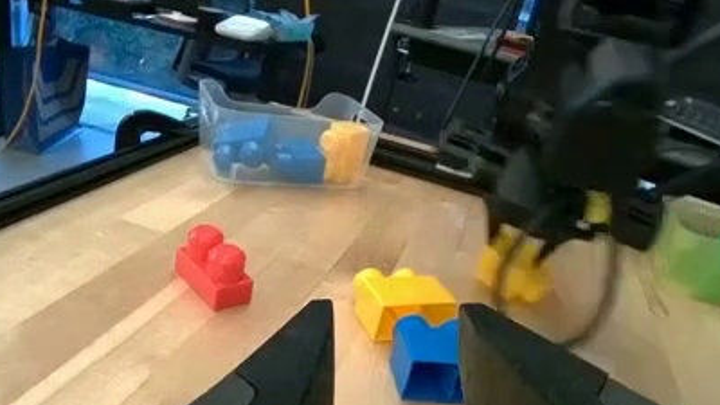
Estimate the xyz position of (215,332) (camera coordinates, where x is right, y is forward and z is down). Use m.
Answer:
(-0.098, 0.385, 0.088)

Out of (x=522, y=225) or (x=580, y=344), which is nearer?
(x=522, y=225)

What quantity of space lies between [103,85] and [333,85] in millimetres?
1464

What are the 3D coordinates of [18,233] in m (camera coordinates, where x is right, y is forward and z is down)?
(-0.270, 0.444, 0.024)

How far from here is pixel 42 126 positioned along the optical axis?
2709mm

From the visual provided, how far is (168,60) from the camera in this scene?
11.088 ft

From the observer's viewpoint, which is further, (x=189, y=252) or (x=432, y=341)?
(x=189, y=252)

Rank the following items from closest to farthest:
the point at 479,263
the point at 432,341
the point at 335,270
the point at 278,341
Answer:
the point at 278,341
the point at 432,341
the point at 335,270
the point at 479,263

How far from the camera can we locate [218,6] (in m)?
2.303

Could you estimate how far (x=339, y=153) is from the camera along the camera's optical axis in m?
0.666

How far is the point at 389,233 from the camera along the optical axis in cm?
59.8

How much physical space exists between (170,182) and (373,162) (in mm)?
292

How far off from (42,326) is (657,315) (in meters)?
0.518

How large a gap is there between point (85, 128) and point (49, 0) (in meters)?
1.012

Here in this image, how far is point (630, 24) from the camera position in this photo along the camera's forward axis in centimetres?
36.5

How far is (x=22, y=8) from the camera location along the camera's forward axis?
2.551 m

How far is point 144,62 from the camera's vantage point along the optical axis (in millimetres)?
3412

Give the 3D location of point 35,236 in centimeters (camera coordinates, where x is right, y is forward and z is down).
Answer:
(-25.7, 44.4, 2.7)

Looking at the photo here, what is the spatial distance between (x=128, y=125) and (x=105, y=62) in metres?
3.192

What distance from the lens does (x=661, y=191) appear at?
0.713 meters

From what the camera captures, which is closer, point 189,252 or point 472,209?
point 189,252

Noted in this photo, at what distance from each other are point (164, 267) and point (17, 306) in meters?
0.110

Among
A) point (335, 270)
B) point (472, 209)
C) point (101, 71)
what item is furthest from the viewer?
point (101, 71)
